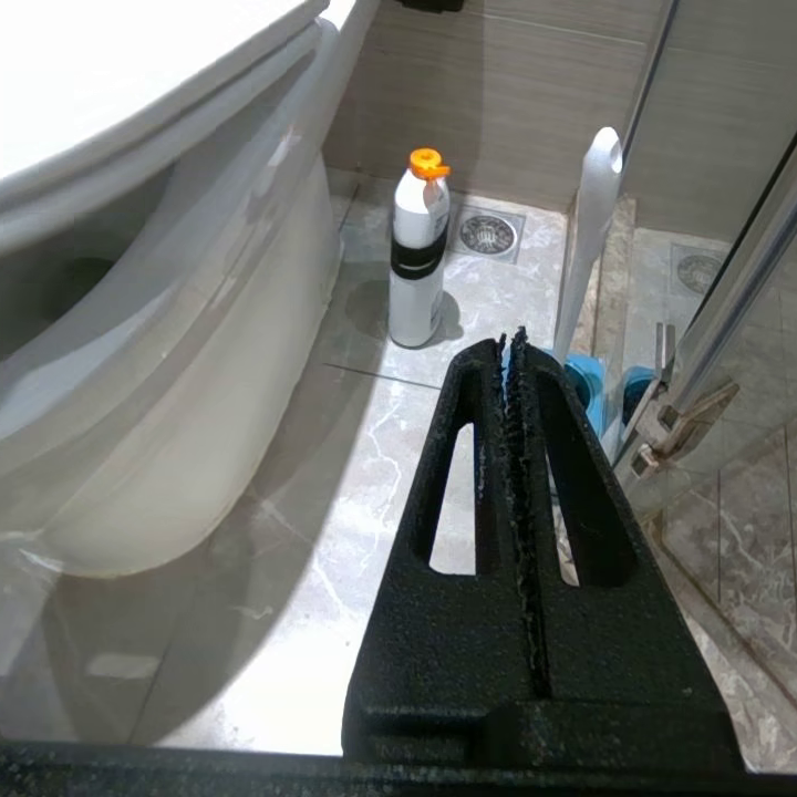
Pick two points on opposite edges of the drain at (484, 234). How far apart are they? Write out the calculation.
True span ≈ 7.4 cm
Edge pixels: (459, 234), (516, 234)
Span in the image = 516 - 459 = 57 px
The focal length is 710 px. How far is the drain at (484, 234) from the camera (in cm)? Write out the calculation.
Distance from the camera = focal length × true span / span in the image = 710 × 7.4 / 57 = 92.2 cm
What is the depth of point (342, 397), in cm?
74.9
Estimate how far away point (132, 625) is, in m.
0.612
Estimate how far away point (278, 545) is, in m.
0.657
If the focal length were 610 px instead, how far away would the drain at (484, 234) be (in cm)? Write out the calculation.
Distance from the camera = focal length × true span / span in the image = 610 × 7.4 / 57 = 79.2 cm
